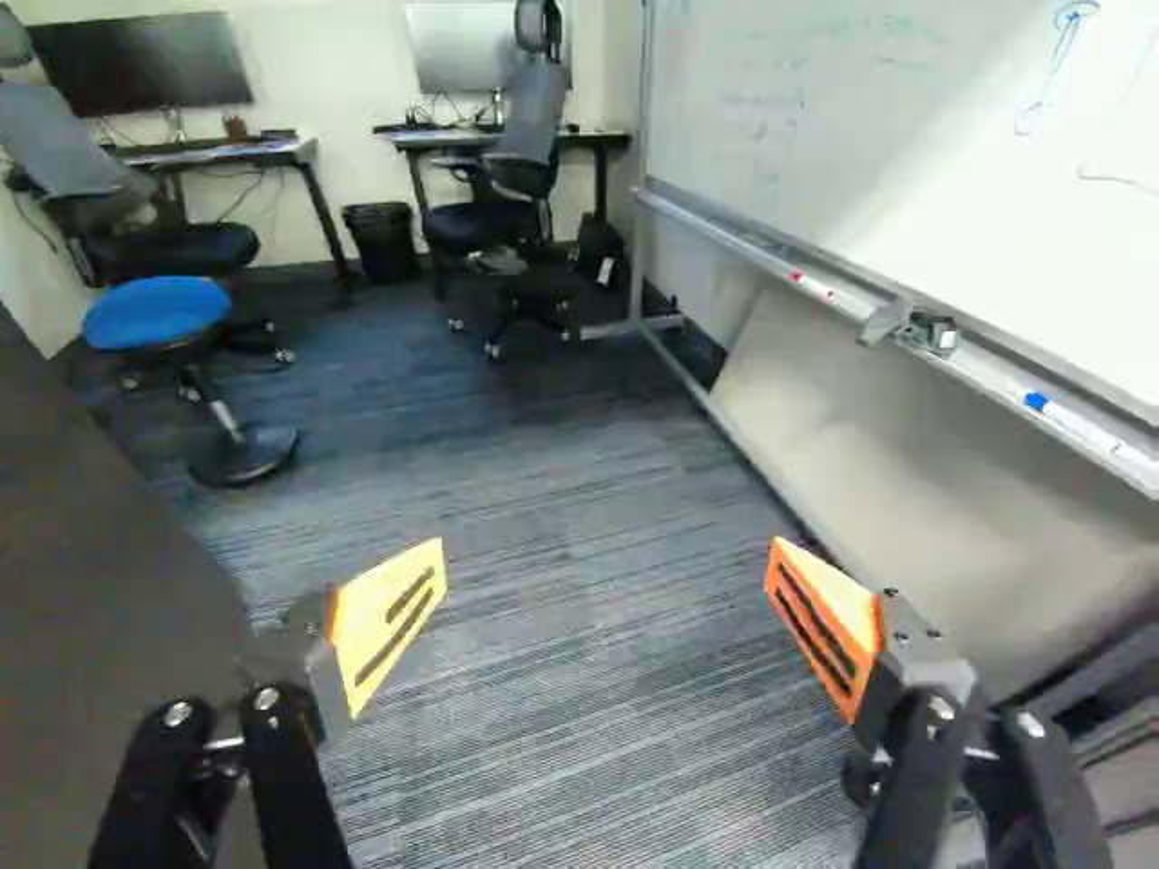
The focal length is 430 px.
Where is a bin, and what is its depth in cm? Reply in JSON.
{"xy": [379, 241], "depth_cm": 258.5}
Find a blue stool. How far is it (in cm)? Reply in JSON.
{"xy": [158, 314], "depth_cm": 107.3}
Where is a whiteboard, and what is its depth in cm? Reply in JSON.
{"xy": [890, 145], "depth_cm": 75.7}
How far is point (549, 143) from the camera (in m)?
1.71
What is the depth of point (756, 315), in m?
1.46
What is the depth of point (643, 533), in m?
1.27
